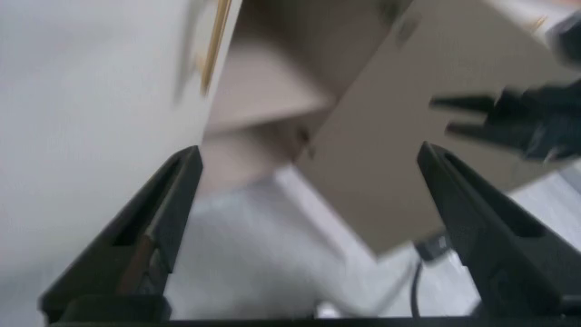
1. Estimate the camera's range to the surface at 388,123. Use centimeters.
I'd estimate 71.9 cm.
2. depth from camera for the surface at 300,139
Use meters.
The camera is 0.984 m from the surface at 300,139.
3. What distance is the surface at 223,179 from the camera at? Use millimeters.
Close to 876 mm.
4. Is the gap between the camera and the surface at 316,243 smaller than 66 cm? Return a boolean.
false
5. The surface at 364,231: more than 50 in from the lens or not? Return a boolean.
false
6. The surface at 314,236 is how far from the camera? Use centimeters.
Somewhere near 100.1 cm.
